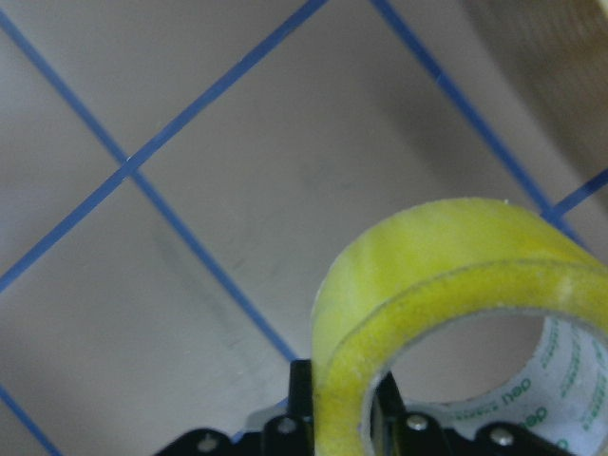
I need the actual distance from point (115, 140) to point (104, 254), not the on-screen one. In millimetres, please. 97 millimetres
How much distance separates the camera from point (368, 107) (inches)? 13.3 inches
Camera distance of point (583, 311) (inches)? 4.6 inches
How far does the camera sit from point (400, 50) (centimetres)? 33.0 centimetres
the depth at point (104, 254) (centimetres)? 37.7 centimetres
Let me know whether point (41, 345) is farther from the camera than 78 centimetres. No
